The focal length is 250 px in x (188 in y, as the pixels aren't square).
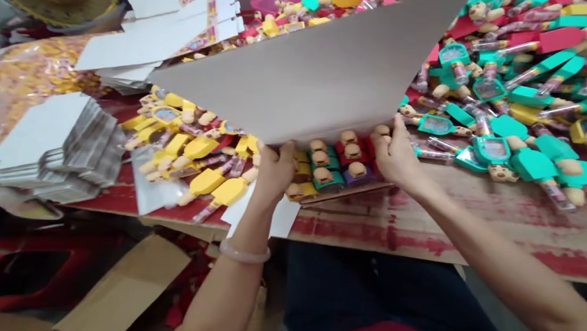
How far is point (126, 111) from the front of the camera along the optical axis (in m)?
0.902

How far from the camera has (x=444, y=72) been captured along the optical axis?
1.548 ft

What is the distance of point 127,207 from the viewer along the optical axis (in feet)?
2.195

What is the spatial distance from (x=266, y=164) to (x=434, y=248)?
355 mm

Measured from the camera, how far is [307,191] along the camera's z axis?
41.2 cm

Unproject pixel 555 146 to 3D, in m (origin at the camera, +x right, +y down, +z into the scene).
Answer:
(0.496, -0.046, 0.416)

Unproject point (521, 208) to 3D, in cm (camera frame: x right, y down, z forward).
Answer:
(42.4, 10.6, 44.1)

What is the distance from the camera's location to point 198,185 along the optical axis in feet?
1.972

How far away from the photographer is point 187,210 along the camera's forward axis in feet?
2.001

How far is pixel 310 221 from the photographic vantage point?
20.97 inches

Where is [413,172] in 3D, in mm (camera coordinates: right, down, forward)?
(166, 13, 330)

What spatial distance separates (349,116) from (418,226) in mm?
314

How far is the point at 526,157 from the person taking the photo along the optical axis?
0.421 metres

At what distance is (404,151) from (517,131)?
35.1 centimetres

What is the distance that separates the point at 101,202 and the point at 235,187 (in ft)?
1.215

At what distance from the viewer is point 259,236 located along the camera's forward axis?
358mm

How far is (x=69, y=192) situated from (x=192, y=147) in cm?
30.3

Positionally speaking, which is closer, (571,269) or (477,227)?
(477,227)

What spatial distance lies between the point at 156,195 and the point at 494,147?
74.4cm
